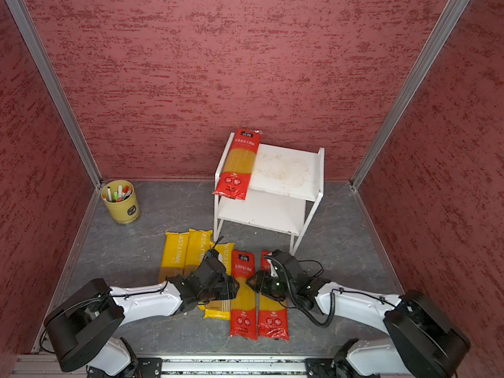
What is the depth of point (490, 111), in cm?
66.5
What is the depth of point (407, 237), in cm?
94.1
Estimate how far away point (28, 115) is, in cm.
81.8
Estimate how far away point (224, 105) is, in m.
0.967
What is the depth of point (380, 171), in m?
1.100
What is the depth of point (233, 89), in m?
0.919
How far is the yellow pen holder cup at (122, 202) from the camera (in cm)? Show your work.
Physical size ≈ 12.1 cm
Edge pixels: (107, 209), (136, 194)
Apparent size = √((136 − 107)² + (209 − 194)²) = 33 px
Focal length ≈ 270 px
Distance = focal length × physical size ÷ apparent size = 270 × 12.1 ÷ 33 = 99.0 cm
